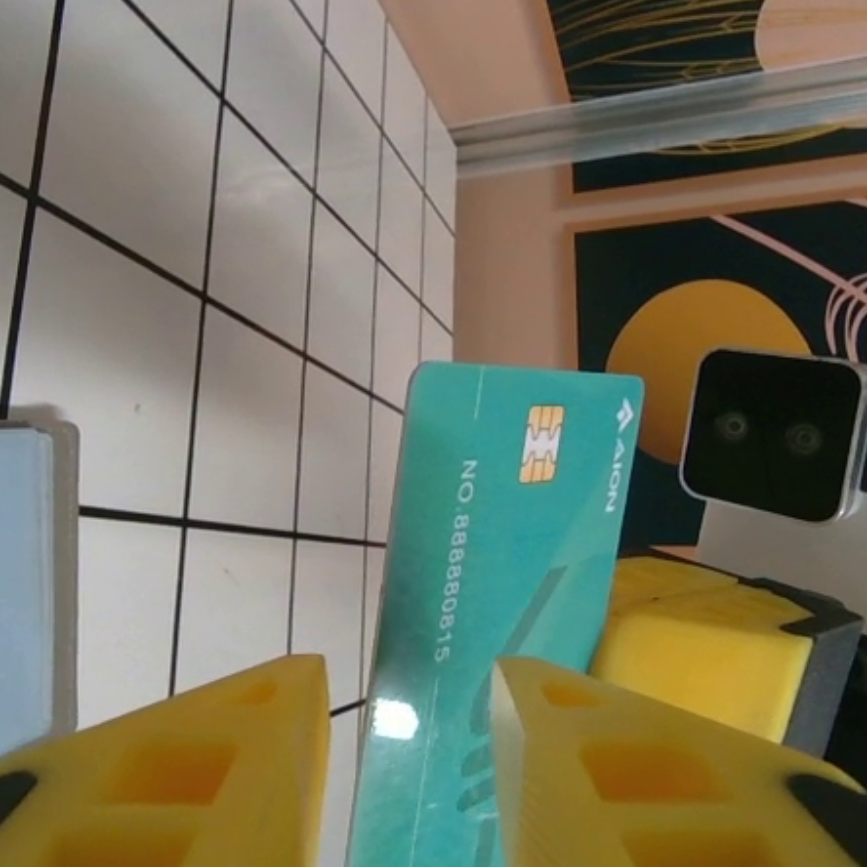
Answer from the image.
Q: How far is the teal credit card near (x=516, y=454) in front of your fingers, counting only the gripper's forward direction in meters? Answer in JSON.
A: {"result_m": 0.023}
Q: What planar move lines the claw up with the teal credit card near (x=516, y=454), no forward motion in meters? Answer in JSON. Use signs: + is left and down.
A: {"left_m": -0.014, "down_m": -0.020}
